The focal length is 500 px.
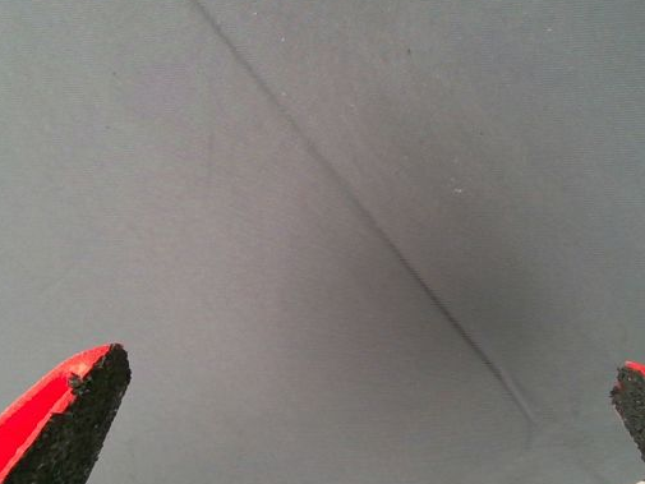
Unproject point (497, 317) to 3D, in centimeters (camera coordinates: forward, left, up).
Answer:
(25.3, -9.0, -3.9)

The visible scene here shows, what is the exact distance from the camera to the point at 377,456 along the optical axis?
277mm

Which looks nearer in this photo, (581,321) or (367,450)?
(581,321)

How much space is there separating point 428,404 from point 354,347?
51mm

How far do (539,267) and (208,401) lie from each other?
19.3 centimetres

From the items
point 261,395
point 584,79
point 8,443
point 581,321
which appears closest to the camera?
point 8,443

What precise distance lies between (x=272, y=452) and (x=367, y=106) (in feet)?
0.650

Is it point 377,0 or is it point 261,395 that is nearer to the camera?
point 377,0

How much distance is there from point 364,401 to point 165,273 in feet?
0.422

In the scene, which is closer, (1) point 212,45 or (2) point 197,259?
(1) point 212,45

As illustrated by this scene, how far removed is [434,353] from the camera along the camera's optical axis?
0.854 feet

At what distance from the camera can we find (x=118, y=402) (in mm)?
92

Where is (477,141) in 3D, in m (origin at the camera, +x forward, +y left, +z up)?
(0.237, -0.074, 0.048)

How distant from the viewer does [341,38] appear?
234mm

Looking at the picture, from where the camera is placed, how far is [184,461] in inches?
11.45

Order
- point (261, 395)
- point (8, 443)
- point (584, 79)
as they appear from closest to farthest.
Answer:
point (8, 443) < point (584, 79) < point (261, 395)

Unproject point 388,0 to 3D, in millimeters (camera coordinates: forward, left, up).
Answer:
(229, -30, 111)

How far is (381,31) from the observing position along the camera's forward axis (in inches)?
9.12

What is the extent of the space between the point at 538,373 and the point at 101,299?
9.41 inches

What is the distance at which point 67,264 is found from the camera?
27.2 centimetres

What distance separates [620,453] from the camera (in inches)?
10.26

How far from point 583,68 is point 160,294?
238mm

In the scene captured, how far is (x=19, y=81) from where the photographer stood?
0.253 m
